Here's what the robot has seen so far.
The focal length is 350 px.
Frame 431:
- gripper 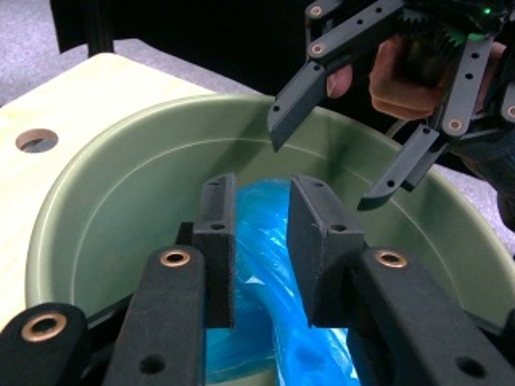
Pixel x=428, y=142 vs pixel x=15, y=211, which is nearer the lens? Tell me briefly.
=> Pixel x=428, y=142, it seems.
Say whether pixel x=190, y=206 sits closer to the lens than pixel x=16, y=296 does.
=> Yes
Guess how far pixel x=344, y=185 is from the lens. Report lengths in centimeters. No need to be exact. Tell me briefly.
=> Depth: 25 centimeters.
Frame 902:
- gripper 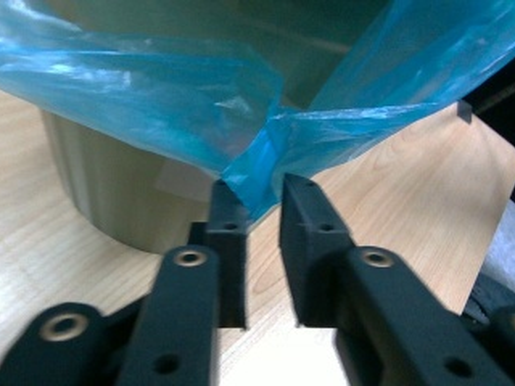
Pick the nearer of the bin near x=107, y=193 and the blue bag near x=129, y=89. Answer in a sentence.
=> The closer one is the blue bag.
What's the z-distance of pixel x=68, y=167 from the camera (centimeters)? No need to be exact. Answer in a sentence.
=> Its depth is about 18 centimeters.
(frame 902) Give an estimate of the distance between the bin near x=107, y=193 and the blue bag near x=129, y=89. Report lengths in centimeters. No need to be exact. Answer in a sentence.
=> My estimate is 9 centimeters.
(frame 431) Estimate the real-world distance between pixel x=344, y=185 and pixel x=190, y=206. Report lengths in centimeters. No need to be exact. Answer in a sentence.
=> They're about 11 centimeters apart.
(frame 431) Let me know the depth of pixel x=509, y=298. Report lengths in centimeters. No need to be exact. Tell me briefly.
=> About 17 centimeters.
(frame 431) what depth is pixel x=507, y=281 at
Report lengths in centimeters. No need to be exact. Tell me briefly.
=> Roughly 17 centimeters.
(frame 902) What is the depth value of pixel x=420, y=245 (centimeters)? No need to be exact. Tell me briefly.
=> 31 centimeters, roughly.
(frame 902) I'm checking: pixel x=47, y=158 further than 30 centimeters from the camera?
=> No
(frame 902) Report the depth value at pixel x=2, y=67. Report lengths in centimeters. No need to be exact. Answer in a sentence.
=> It's roughly 8 centimeters from the lens.
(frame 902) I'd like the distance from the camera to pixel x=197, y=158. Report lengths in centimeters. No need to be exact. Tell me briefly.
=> Approximately 11 centimeters.
